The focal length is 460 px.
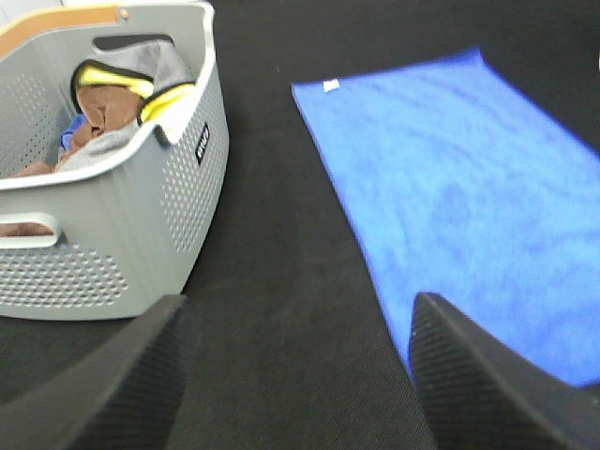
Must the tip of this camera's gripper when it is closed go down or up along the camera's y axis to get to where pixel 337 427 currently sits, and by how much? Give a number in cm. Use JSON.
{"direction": "down", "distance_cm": 14.5}

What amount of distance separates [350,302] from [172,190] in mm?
201

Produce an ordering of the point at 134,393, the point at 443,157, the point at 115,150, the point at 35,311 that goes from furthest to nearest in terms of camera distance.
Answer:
the point at 443,157 > the point at 115,150 > the point at 35,311 > the point at 134,393

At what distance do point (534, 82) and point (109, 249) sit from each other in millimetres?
659

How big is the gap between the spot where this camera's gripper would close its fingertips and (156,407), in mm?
39

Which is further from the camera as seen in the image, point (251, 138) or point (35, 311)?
point (251, 138)

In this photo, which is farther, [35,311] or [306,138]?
[306,138]

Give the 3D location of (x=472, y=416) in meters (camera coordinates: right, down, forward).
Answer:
(0.032, 0.039, 0.086)

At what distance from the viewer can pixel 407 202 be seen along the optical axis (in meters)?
0.552

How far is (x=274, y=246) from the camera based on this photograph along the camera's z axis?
0.516m

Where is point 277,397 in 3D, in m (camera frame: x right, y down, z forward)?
(-0.018, 0.162, 0.390)

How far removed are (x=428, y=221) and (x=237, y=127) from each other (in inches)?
12.79

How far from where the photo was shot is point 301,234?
20.73 inches

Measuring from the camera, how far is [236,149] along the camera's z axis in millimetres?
656

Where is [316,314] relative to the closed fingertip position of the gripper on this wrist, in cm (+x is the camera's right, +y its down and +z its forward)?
(1.8, 7.5, 32.7)

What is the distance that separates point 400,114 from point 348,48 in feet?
0.809

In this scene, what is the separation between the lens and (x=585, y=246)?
48.5 cm

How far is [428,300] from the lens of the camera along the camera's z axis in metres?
0.110

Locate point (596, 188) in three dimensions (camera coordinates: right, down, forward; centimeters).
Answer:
(34.7, -1.8, 54.4)

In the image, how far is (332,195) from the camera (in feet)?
1.874

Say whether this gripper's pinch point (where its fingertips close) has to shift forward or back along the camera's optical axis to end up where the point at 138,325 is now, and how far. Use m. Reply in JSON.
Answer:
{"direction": "back", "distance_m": 0.023}

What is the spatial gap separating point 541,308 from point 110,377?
446 mm

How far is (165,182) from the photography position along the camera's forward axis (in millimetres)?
411

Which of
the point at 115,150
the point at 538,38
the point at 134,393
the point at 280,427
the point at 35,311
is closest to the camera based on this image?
the point at 134,393

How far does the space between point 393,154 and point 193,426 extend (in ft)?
1.331

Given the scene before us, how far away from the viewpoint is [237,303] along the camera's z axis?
1.520ft

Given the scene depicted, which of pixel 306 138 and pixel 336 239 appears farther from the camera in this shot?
pixel 306 138
